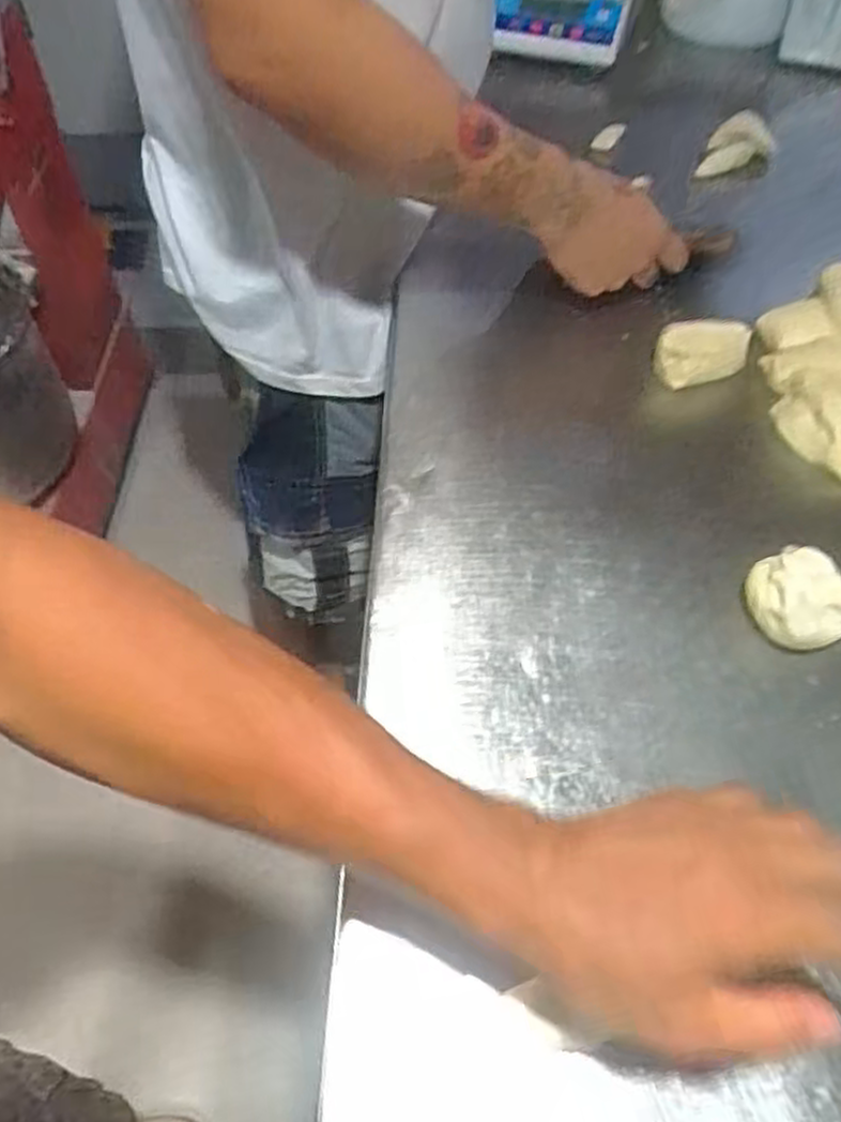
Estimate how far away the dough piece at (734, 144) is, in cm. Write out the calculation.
Edges: (693, 174), (776, 145)
True size ~ 8.8 cm
Size in pixels = sqrt((776 - 693)**2 + (174 - 145)**2) = 88 px
Focal length ~ 830 px
Distance from the camera = focal length * true size / size in pixels = 830 * 8.8 / 88 = 83.0 cm
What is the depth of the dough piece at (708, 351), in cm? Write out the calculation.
Edges: (653, 359), (749, 348)
True size ~ 7.5 cm
Size in pixels = sqrt((749 - 653)**2 + (359 - 348)**2) = 97 px
Distance from the camera = focal length * true size / size in pixels = 830 * 7.5 / 97 = 64.2 cm
